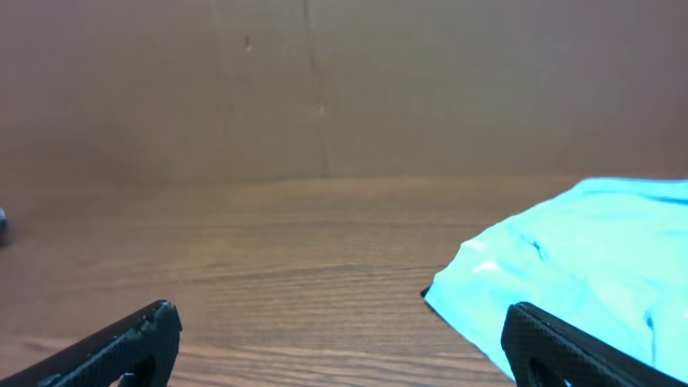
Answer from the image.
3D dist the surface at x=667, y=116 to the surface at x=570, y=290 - 43 cm
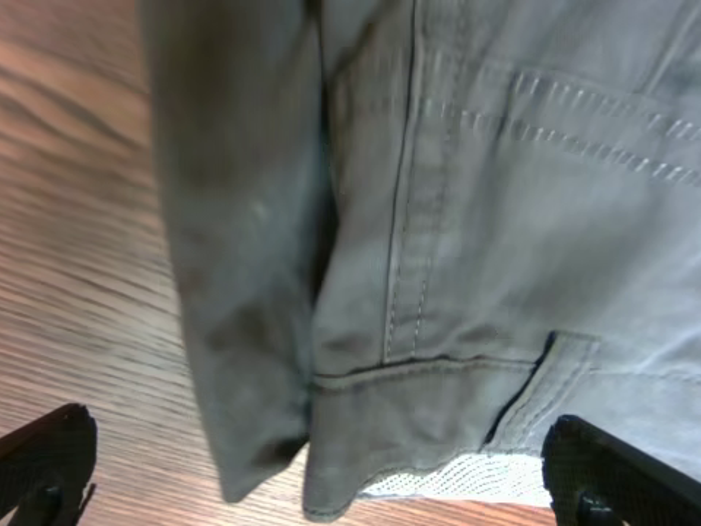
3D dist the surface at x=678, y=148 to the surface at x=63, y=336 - 18 cm
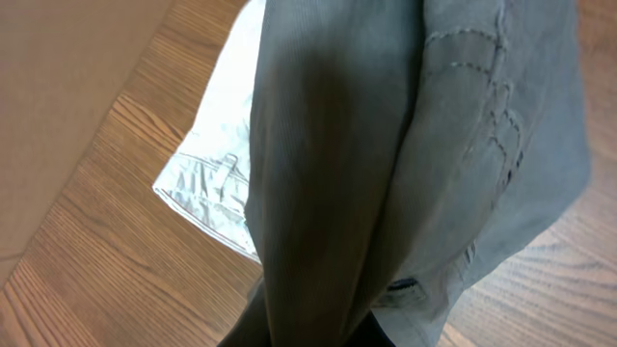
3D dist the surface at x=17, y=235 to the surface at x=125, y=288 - 19 cm
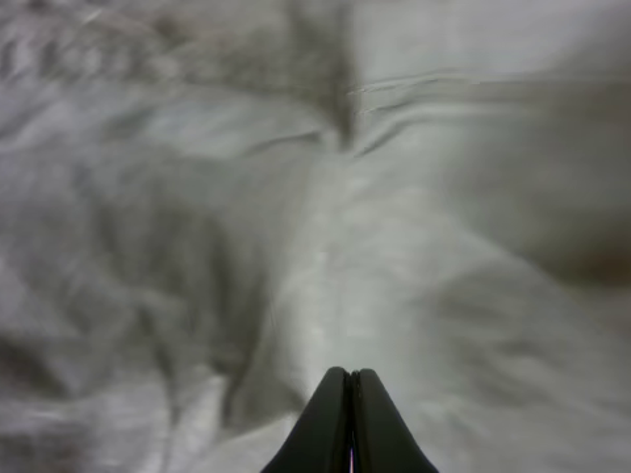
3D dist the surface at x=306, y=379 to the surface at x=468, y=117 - 13 cm
